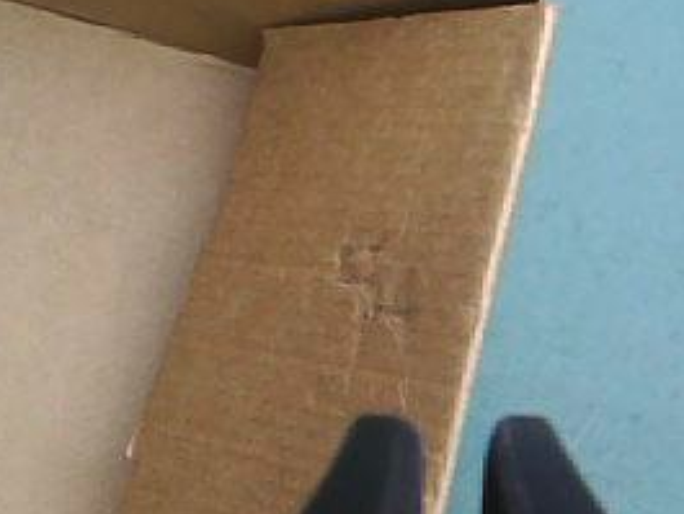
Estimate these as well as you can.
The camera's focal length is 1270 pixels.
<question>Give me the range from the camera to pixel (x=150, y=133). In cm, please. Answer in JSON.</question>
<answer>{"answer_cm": 37.4}</answer>
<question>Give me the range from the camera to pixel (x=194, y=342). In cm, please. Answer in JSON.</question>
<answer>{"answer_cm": 34.1}</answer>
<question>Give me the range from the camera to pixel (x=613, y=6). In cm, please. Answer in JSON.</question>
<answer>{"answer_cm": 38.4}</answer>
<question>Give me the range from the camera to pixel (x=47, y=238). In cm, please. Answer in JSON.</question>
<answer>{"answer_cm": 36.8}</answer>
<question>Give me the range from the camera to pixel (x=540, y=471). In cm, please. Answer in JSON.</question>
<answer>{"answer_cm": 10.5}</answer>
